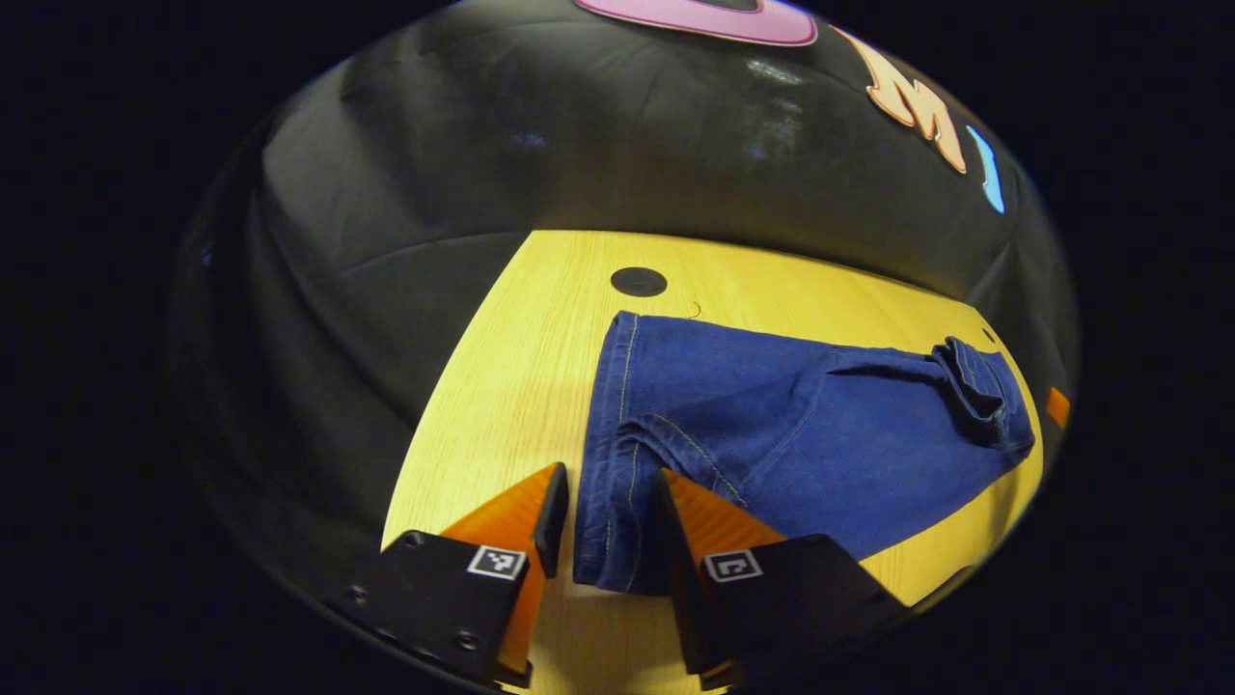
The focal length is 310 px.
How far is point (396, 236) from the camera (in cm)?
31.9
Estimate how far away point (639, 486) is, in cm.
13.1
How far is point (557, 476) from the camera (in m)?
0.124
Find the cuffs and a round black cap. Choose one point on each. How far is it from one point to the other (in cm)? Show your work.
Cuffs: pixel (610, 454), depth ≈ 14.4 cm
Round black cap: pixel (639, 282), depth ≈ 28.7 cm
Offset across the image ≈ 13.5 cm
Depth offset = 28.7 − 14.4 = 14.3 cm
Straight-line distance = √(offset across the image² + depth offset²) = √(13.5² + 14.3²) = 19.7 cm
